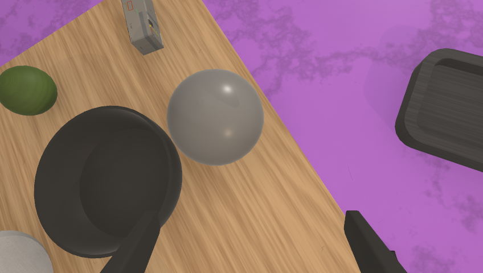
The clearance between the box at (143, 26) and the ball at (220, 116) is 65 mm.
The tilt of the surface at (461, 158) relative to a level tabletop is 88°.
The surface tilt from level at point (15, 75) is 25°.
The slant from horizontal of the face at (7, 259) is 90°.
